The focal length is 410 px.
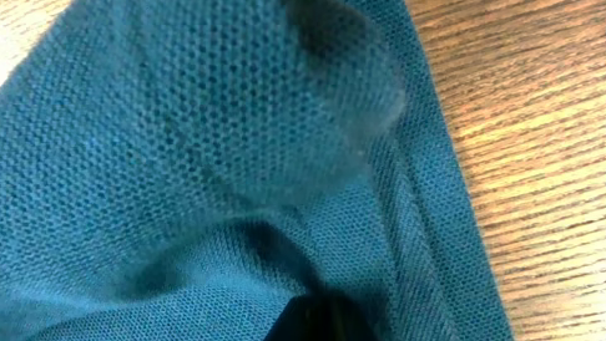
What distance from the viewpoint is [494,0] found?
0.261ft

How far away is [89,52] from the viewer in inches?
1.90

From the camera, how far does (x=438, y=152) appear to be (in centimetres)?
8.4

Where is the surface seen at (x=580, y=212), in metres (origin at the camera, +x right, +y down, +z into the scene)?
(0.059, 0.009, 0.083)

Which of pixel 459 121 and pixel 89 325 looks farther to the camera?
pixel 89 325

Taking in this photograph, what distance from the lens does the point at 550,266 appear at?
0.086m

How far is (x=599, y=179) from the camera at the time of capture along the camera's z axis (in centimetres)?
8.1

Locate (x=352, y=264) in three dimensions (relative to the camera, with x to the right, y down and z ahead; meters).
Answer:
(0.011, 0.021, 0.088)

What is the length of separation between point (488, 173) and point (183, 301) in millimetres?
79

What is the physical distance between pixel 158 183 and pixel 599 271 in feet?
0.298

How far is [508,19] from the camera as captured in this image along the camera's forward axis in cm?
8.0

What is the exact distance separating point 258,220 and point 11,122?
0.048 metres

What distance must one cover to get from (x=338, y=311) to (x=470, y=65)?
58mm

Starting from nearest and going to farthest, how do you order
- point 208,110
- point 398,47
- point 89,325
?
point 208,110
point 398,47
point 89,325

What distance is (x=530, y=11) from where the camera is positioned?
7.8cm

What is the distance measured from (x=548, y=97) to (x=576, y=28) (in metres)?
0.014

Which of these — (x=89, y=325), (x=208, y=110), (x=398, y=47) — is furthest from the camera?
(x=89, y=325)

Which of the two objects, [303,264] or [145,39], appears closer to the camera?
[145,39]

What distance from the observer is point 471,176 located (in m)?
0.087

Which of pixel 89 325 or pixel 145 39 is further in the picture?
pixel 89 325

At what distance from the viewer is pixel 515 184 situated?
8.5 centimetres

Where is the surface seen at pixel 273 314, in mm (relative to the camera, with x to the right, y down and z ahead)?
(-7, 34, 96)
